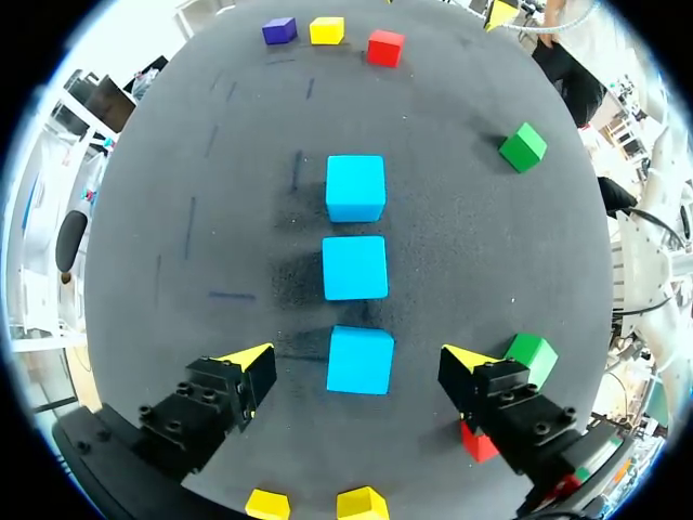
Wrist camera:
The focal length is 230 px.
<question>Estimate the distance from the camera to the blue cubes near (356, 268). Measure in inches.</question>
<answer>4.2</answer>
<question>What distance is point (273, 404) from the camera at? Measure in inches.</question>
<answer>4.9</answer>
<question>Report the point-to-point distance between the blue cubes near (356, 268) and point (474, 265). Measure in inches.</question>
<answer>3.4</answer>
<question>Is point (497, 206) less than 8 inches from the camera? Reply YES or NO.</question>
<answer>YES</answer>
<question>I need to know: is point (474, 265) over 7.1 inches from the camera? Reply YES or NO.</question>
<answer>NO</answer>
<question>What's the distance to point (309, 315) from the camera position? Measure in inches.</question>
<answer>5.2</answer>
<question>depth from camera for point (276, 89)
Measure in inches.</question>
<answer>6.0</answer>
